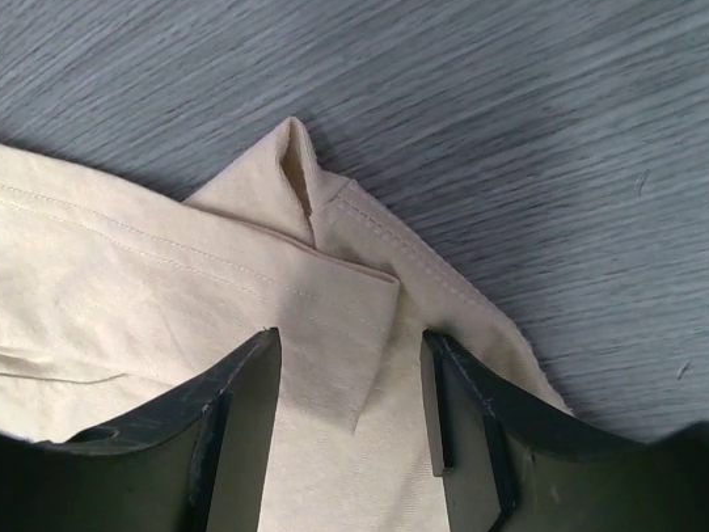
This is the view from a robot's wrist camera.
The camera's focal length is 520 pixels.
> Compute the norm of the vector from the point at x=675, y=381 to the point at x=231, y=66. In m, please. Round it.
0.15 m
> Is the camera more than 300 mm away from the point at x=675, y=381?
nope
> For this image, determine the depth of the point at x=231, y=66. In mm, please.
149 mm
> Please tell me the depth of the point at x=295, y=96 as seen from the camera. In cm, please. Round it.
14 cm
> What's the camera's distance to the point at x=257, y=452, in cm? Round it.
12 cm
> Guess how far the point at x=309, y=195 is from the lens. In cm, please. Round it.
14 cm
